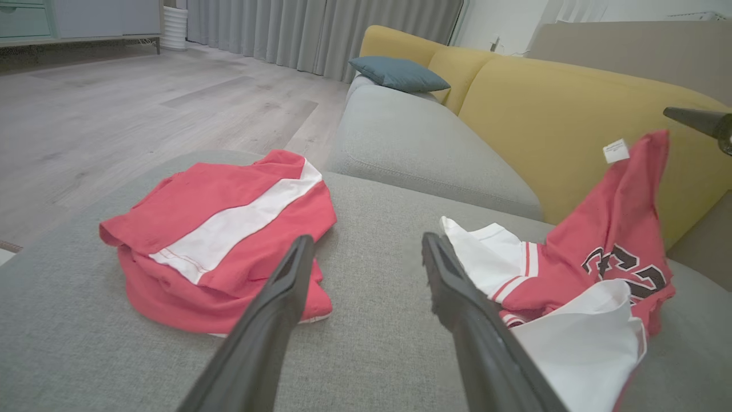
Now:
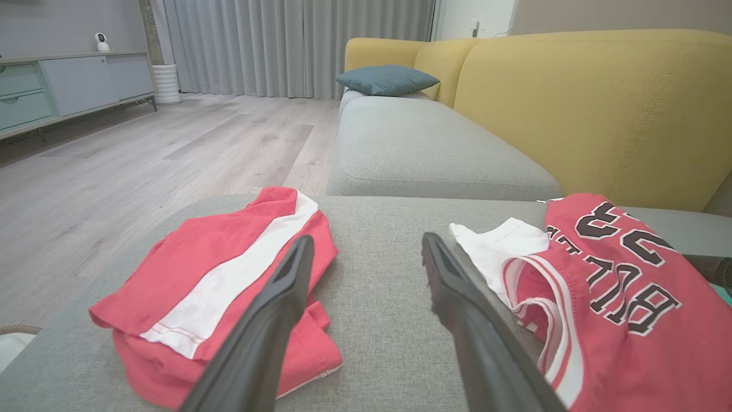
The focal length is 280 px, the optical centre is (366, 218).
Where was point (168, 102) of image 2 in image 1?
[173, 47]
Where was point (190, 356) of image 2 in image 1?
[195, 281]
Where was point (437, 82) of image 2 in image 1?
[447, 87]
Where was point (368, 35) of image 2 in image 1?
[389, 25]
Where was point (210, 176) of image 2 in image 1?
[205, 132]
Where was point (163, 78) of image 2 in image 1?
[172, 22]
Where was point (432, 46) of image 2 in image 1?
[450, 50]
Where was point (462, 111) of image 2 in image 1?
[466, 120]
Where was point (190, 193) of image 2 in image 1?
[183, 144]
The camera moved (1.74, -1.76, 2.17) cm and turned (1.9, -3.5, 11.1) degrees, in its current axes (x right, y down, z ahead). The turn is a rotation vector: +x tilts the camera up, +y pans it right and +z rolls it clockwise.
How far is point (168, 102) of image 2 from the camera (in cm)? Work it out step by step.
In image 1: (173, 47)
Lens distortion: small
With the camera's turn undone = (173, 47) rotated by (-1.9, 3.5, -11.1) degrees = (174, 102)
Parallax in x = 174 − 168 = 6 px, too small to triangulate
Depth ≈ 274.9 cm
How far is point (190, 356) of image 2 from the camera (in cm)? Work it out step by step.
In image 1: (195, 281)
Lens distortion: small
With the camera's turn undone = (195, 281) rotated by (-1.9, 3.5, -11.1) degrees = (232, 318)
Parallax in x = 232 − 190 = 42 px
Pixels from centre = 232 − 366 = -134 px
Depth = (focal length × move right − pixels from centre × move ahead) / parallax = (280 × 1.74 − (-134) × 2.17) / 42 = (487.2 − (-290.78)) / 42 = 777.98 / 42 = 18.5 cm
